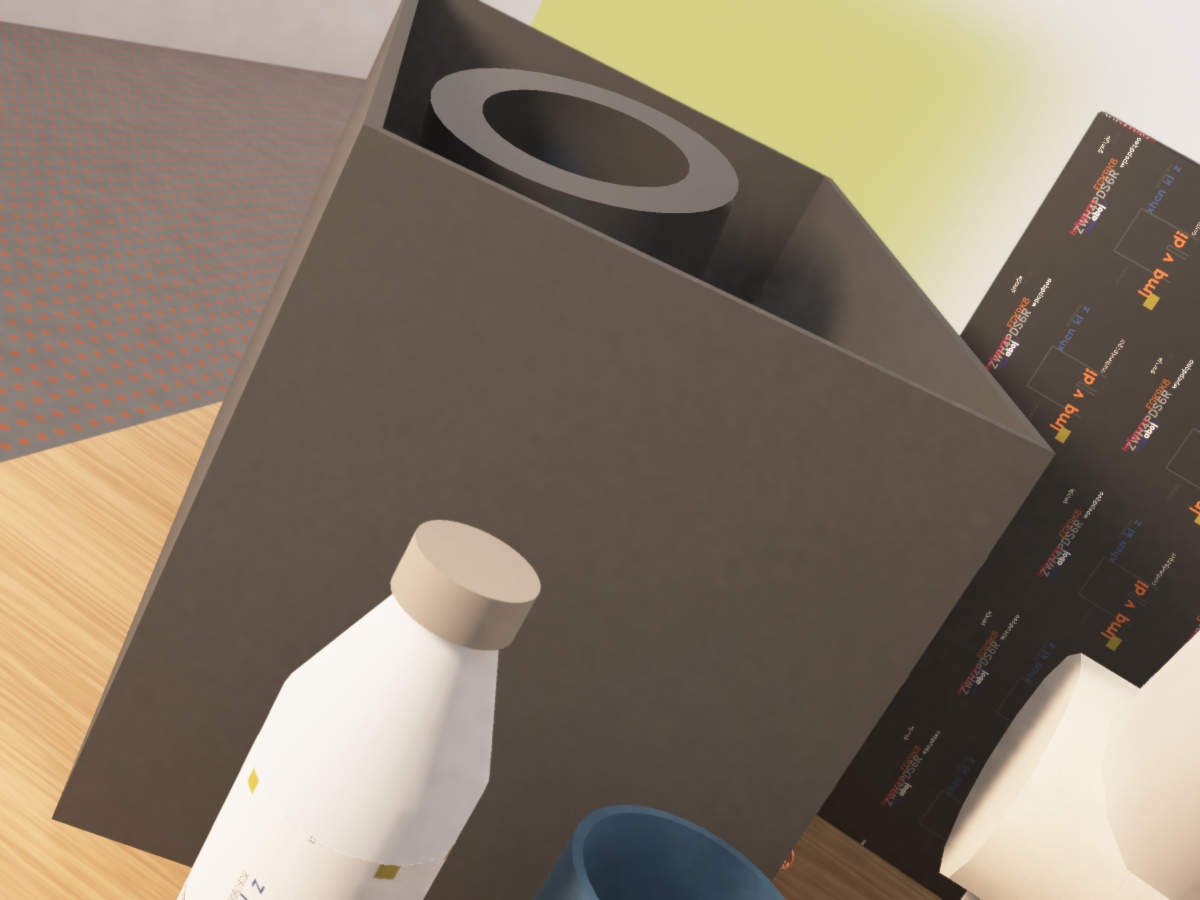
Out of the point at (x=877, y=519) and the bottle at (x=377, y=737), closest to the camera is the bottle at (x=377, y=737).
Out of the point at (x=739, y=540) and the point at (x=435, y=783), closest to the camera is the point at (x=435, y=783).
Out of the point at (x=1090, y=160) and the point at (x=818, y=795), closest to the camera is the point at (x=818, y=795).
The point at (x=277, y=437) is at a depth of 40.4 centimeters.
